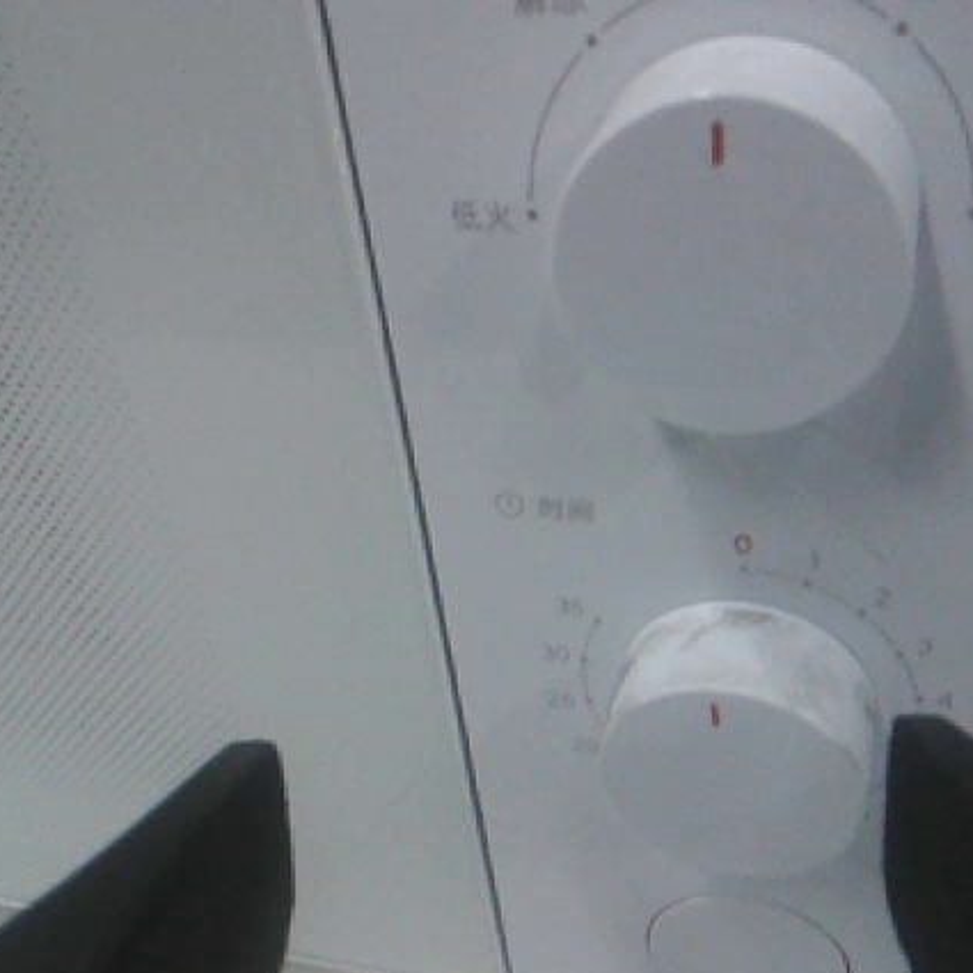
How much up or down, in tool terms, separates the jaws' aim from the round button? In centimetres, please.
Offset is 6.5 centimeters down.
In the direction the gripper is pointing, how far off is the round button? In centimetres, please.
It's 6.1 centimeters.
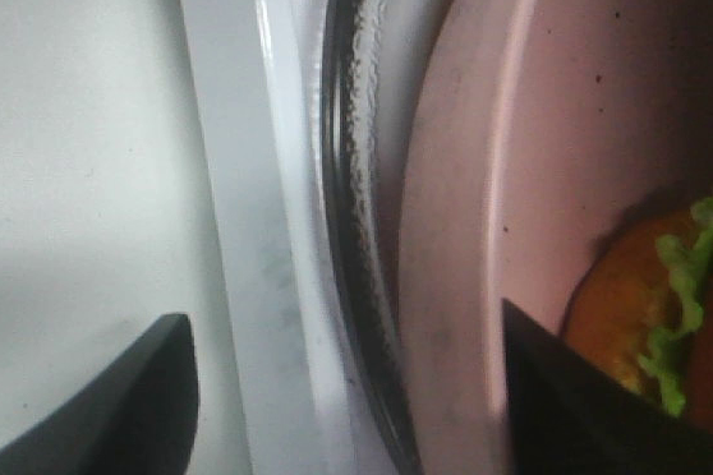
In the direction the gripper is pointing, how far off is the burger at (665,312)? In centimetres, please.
It's 2.9 centimeters.
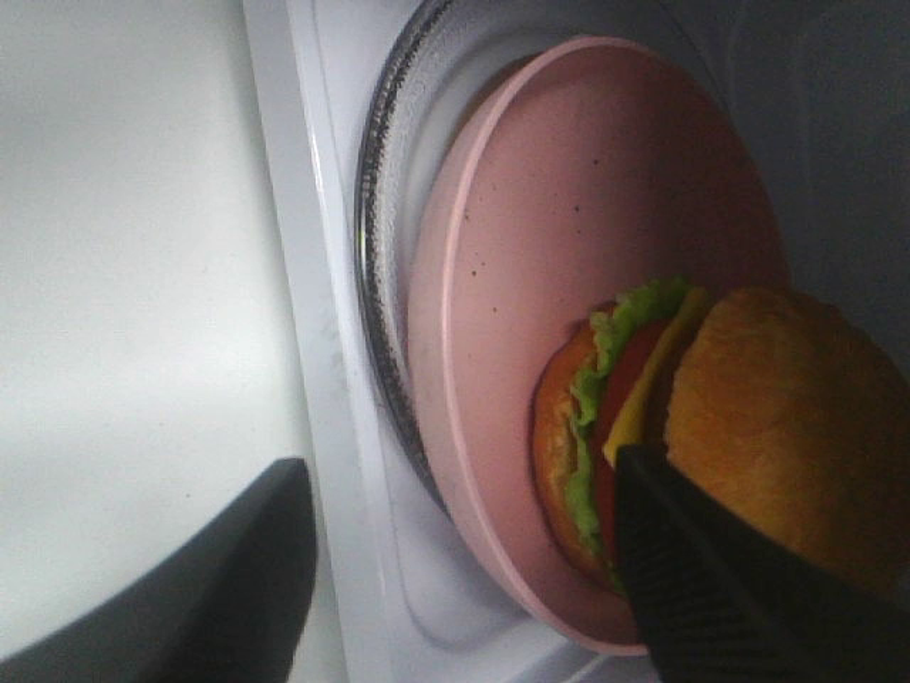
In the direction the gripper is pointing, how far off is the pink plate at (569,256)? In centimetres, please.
It's 16.9 centimeters.
